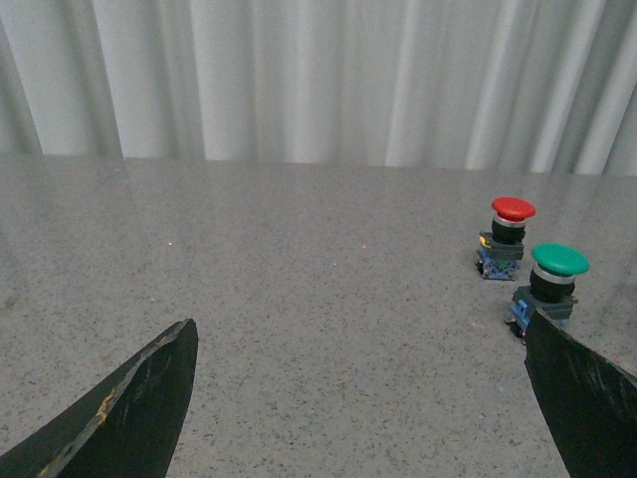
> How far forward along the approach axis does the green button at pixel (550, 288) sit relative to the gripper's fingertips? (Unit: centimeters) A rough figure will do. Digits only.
16
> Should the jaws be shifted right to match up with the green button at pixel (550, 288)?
yes
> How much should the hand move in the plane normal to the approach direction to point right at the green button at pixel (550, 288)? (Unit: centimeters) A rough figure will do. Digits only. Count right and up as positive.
[16, -10]
